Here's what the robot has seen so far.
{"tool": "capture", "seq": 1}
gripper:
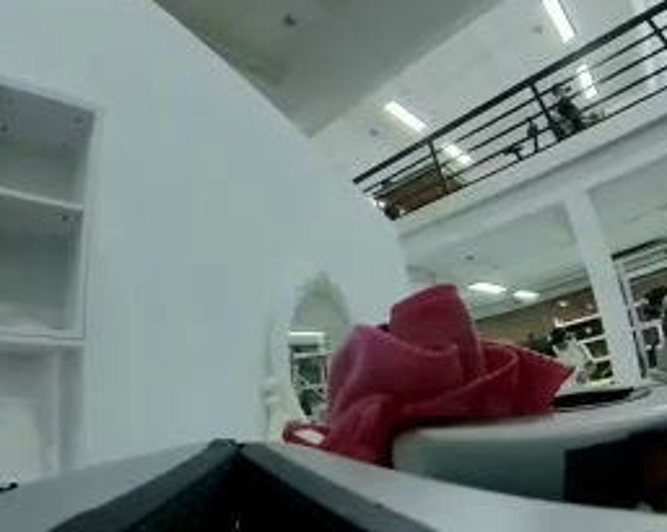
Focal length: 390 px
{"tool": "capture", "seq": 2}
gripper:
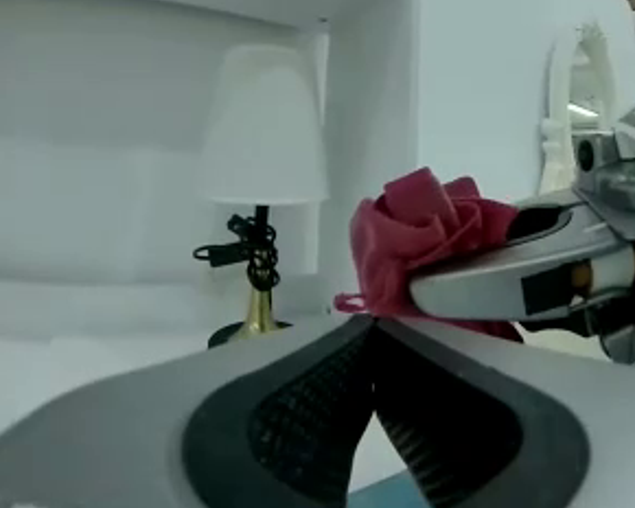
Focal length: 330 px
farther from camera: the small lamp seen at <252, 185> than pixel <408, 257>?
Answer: Yep.
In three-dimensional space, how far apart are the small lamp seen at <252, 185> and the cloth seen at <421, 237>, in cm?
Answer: 20.8 cm.
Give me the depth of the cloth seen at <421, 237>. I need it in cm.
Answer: 15.4 cm.
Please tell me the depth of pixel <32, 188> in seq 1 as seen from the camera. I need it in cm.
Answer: 85.8 cm.
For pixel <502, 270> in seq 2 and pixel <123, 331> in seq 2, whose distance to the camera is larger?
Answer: Pixel <123, 331> in seq 2.
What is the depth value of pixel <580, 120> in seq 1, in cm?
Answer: 330.6 cm.
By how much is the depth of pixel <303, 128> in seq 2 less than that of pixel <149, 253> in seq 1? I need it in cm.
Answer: 77.9 cm.
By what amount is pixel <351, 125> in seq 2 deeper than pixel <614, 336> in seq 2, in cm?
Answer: 30.4 cm.
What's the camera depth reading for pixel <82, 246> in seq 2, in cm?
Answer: 44.7 cm.
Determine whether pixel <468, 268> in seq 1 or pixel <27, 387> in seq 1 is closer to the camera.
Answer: Pixel <27, 387> in seq 1.
